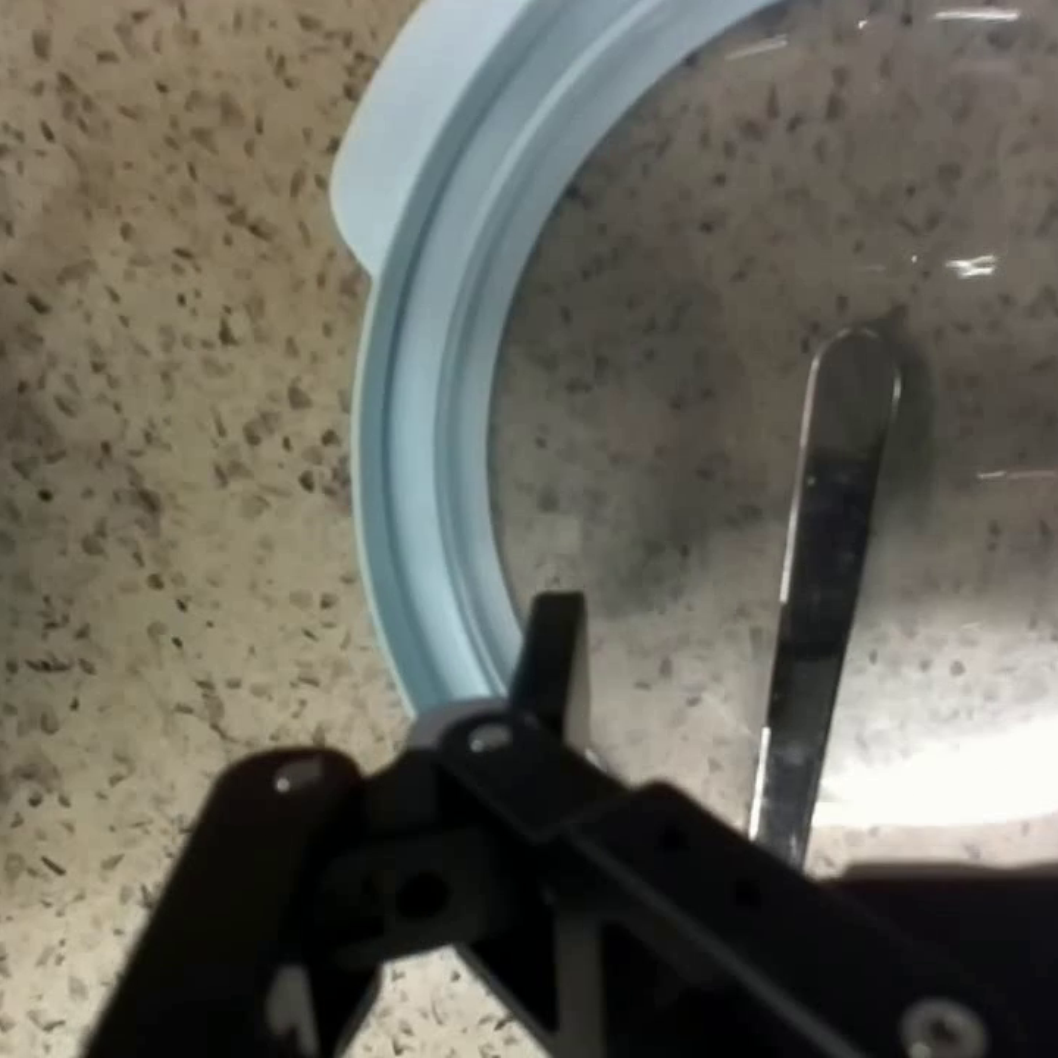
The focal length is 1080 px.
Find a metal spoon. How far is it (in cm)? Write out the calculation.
Position in the image: (828, 559)
Edge pixels: (782, 583), (859, 595)
Span in pixels = sqrt((859 - 782)^2 + (595 - 583)^2) = 78 px
Physical span ≈ 1.3 cm
Distance from the camera = focal length * physical span / span in pixels = 1080 * 1.3 / 78 = 18.0 cm
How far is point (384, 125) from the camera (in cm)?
15.6
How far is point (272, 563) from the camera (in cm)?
18.1
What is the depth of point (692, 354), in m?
0.171
